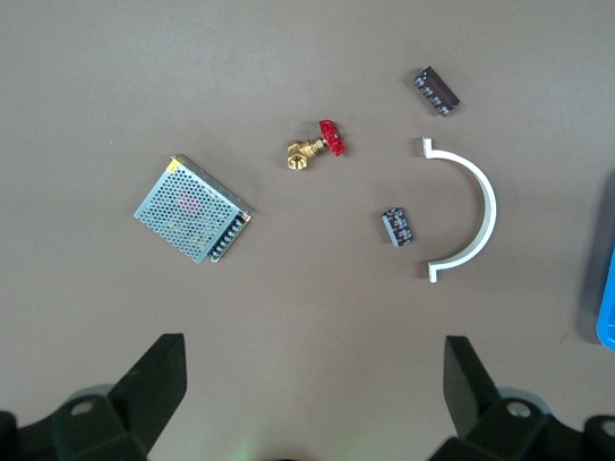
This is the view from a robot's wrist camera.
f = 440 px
Is the red valve inside 200mm of the manipulator's finger tips?
Nope
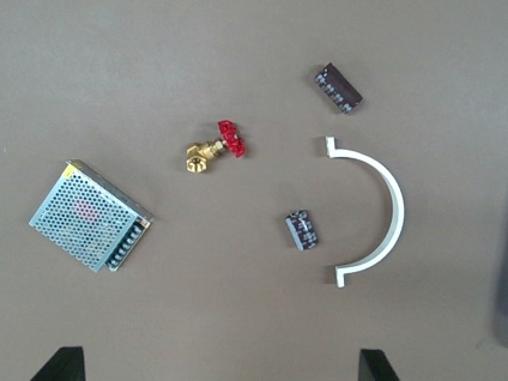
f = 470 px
Is the red valve inside 200mm of the manipulator's finger tips?
Nope
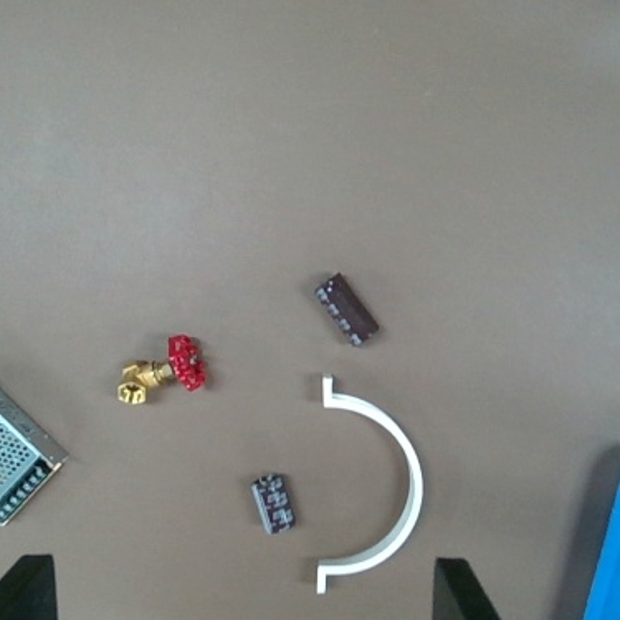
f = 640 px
Is the red valve inside 200mm of the manipulator's finger tips?
Nope
